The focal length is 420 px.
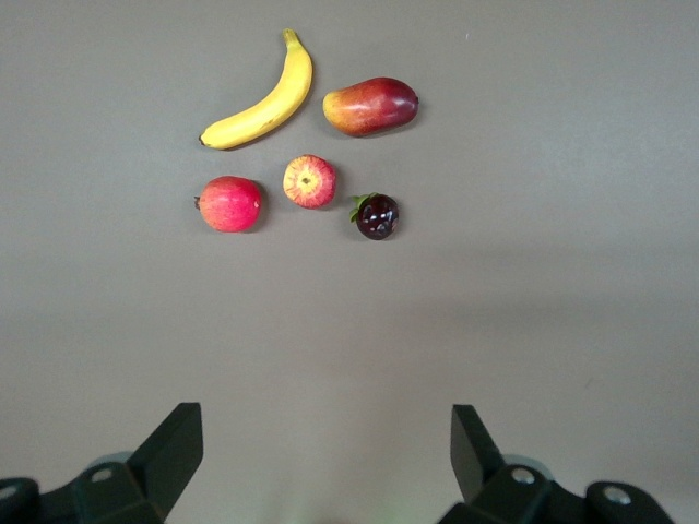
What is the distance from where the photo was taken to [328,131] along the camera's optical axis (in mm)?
588

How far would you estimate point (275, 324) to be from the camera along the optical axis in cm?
63.7

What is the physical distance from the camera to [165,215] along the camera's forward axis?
616 mm

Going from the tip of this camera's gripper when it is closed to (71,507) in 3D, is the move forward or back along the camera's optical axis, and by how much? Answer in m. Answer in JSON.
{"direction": "back", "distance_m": 0.066}

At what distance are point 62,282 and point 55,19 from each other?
0.369 m

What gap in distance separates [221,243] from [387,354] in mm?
296

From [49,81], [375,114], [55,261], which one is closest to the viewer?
[375,114]

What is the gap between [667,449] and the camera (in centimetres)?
64.8

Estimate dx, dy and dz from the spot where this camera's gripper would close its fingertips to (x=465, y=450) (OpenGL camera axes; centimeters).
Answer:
(4.5, 0.5, 3.4)

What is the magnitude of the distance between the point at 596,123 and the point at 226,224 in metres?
0.518

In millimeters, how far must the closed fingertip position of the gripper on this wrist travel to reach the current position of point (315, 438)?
546

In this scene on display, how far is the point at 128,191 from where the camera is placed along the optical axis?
61.2cm

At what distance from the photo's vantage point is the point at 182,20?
1.872 ft

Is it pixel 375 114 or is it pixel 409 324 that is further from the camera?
pixel 409 324

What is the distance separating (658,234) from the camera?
0.593 metres

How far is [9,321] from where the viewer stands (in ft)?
2.138

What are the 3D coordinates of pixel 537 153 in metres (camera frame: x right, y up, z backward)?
(0.255, 0.157, -0.582)

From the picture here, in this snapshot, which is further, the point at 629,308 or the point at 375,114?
the point at 629,308

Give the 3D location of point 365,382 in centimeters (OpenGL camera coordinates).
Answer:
(1.9, -17.7, -64.8)

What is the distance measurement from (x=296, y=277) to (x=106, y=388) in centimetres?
35.7

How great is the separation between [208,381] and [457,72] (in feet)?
1.903

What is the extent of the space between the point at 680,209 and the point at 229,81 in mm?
653

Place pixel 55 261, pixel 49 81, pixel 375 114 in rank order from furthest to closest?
pixel 55 261, pixel 49 81, pixel 375 114

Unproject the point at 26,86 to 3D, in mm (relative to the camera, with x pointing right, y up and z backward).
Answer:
(-459, 254, -592)

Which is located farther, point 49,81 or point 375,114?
point 49,81

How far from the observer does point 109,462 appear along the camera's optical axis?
11.1 centimetres

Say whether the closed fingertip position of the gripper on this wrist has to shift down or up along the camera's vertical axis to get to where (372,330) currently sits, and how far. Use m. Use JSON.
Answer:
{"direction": "down", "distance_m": 0.033}
